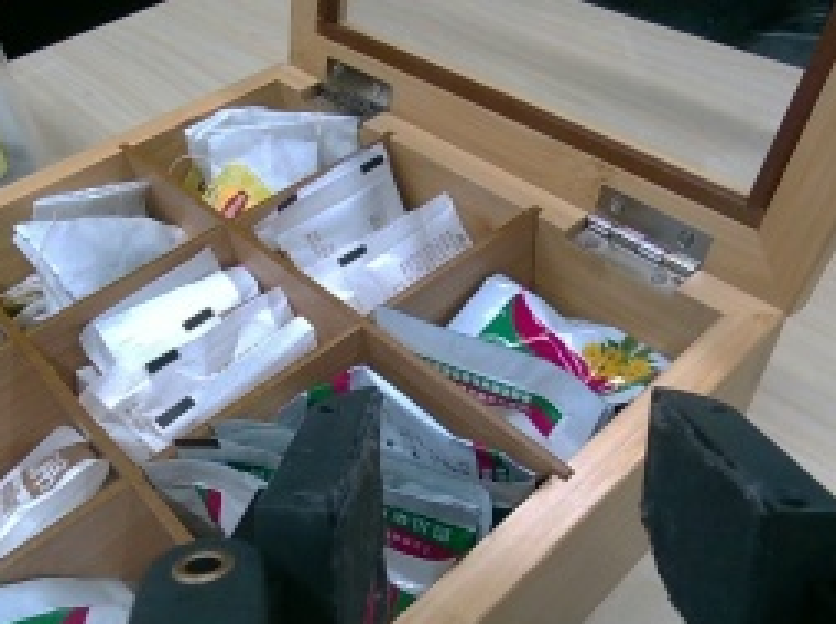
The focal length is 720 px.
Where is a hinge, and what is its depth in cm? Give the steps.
Pixel: (646, 239)
Endpoints: (592, 215), (698, 268)
Size in the image = sqrt((698 - 592)^2 + (268 - 215)^2) = 119 px
Actual size: about 3.7 cm
Distance from the camera = focal length * actual size / size in the image = 720 * 3.7 / 119 = 22.4 cm
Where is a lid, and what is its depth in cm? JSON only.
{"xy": [731, 170], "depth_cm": 20.8}
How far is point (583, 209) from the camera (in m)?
0.22
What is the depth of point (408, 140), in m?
0.25
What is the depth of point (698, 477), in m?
0.08
